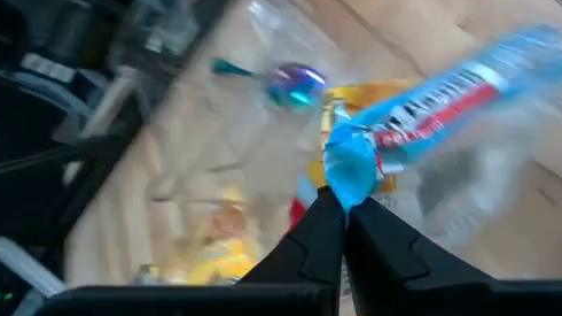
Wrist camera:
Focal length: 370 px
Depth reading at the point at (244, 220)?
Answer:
Its depth is about 0.312 metres.
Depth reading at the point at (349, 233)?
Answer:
Its depth is about 0.087 metres.
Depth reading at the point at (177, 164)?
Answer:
Its depth is about 0.477 metres.
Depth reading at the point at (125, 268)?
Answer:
Its depth is about 0.499 metres.
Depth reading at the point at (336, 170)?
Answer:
Its depth is about 0.100 metres.
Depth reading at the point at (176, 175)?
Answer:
Its depth is about 0.472 metres.
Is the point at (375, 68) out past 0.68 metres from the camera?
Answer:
no
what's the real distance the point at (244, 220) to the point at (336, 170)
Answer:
Roughly 0.222 metres.
